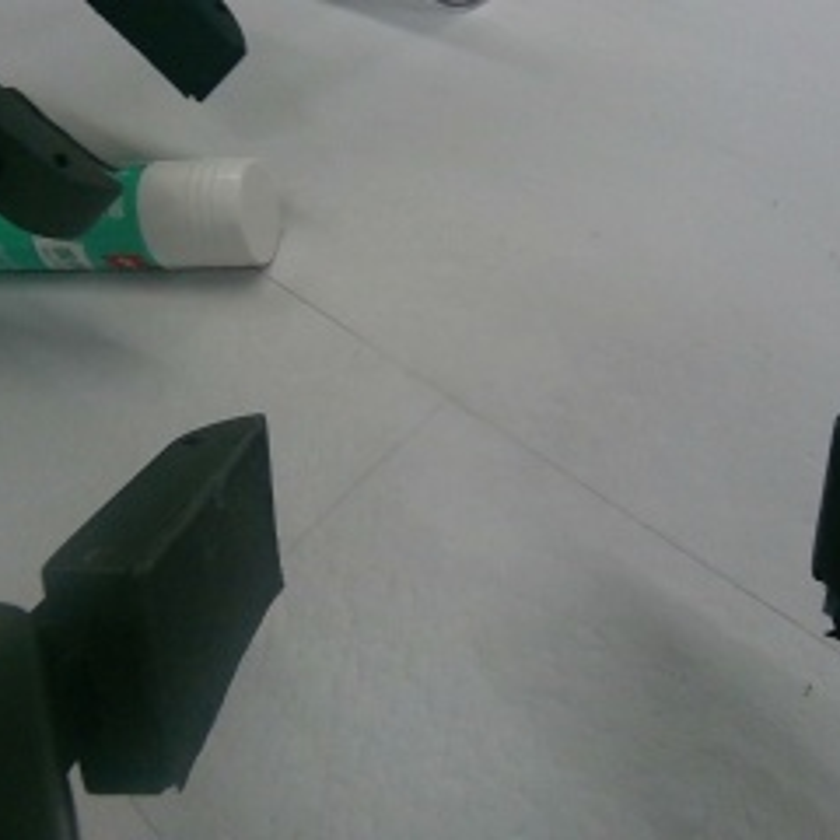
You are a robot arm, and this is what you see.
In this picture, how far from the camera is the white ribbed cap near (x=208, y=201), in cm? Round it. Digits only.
18
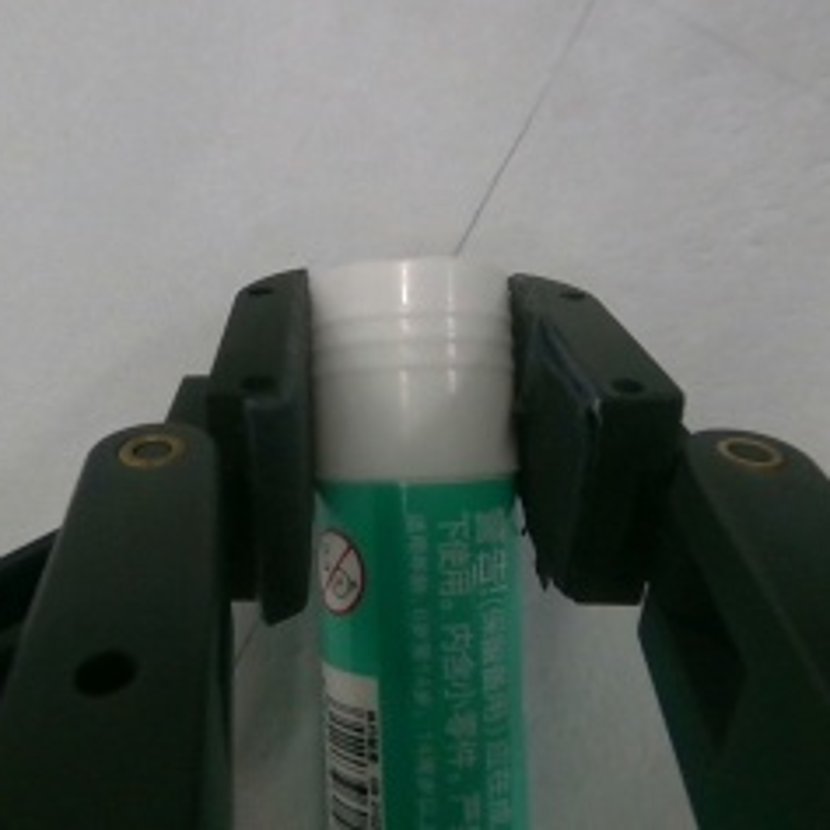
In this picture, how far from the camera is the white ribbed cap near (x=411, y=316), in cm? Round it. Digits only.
8
